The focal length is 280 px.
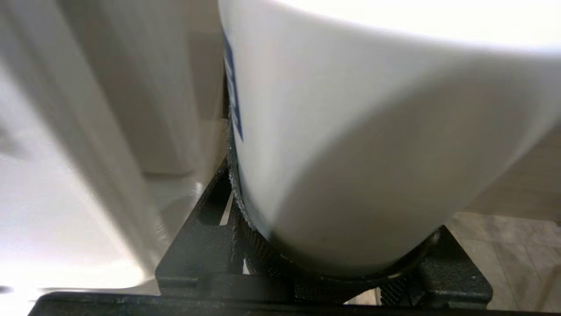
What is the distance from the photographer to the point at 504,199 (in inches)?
27.51

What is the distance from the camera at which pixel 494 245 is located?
692 mm

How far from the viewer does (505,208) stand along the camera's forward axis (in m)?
0.72

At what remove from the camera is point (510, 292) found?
625 mm

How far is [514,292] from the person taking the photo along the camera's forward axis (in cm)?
62.5

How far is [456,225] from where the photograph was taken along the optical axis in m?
0.72

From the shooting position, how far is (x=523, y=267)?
0.66 metres

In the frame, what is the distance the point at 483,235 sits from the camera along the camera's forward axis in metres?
0.71
